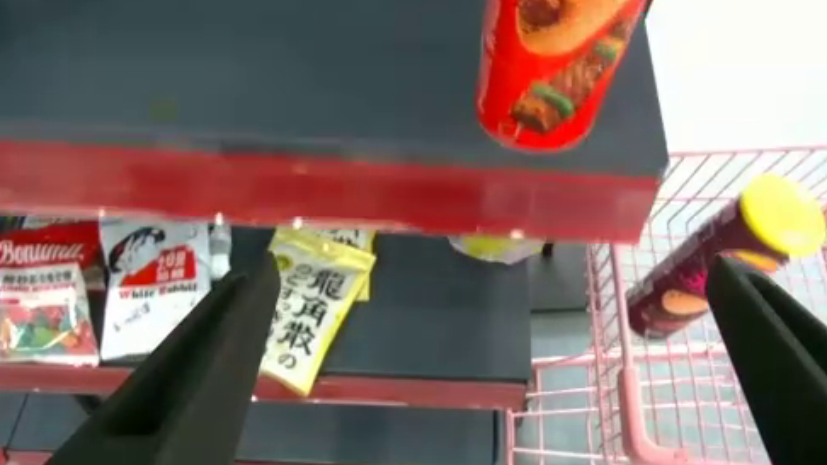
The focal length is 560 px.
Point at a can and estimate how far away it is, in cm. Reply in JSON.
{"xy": [557, 26], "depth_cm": 21.9}
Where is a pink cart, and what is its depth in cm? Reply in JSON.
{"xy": [637, 455], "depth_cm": 41.8}
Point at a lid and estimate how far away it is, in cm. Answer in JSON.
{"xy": [780, 208], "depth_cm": 41.8}
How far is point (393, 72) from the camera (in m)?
0.298
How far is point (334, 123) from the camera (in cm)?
27.8
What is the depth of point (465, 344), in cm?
67.2
